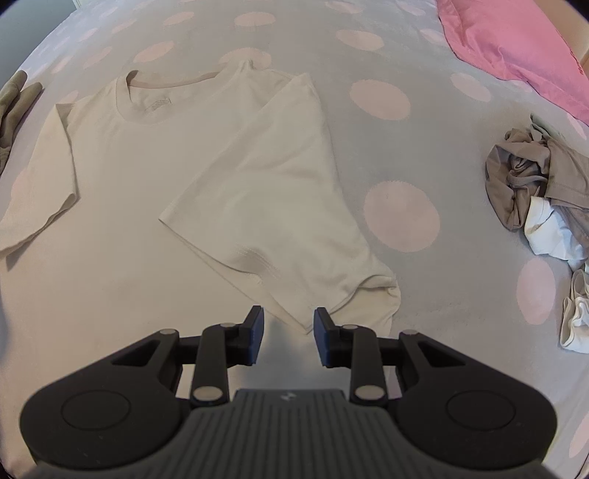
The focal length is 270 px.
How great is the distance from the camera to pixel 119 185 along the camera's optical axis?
0.24 metres

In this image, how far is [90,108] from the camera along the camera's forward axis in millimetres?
284

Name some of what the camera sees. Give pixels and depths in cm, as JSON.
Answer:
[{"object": "bed", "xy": [368, 154], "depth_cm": 24.5}]

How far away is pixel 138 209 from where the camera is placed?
22.6 cm

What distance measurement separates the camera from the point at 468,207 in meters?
0.23

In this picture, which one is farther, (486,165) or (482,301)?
(486,165)

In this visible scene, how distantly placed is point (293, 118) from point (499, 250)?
0.25 meters

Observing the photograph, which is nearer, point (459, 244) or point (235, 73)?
point (459, 244)

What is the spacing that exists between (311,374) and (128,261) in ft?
0.59

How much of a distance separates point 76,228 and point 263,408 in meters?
0.28

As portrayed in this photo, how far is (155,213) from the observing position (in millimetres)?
225

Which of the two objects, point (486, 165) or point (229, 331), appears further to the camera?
point (486, 165)

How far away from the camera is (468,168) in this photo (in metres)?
0.24

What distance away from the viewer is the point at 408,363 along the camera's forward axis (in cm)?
7.2

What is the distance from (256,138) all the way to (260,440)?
0.818 feet

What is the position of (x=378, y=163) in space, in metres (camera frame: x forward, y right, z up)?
(0.242, 0.084, 0.076)

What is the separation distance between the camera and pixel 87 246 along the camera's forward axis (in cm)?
21.5

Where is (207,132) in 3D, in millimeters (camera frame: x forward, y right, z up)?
(254, -85, 114)
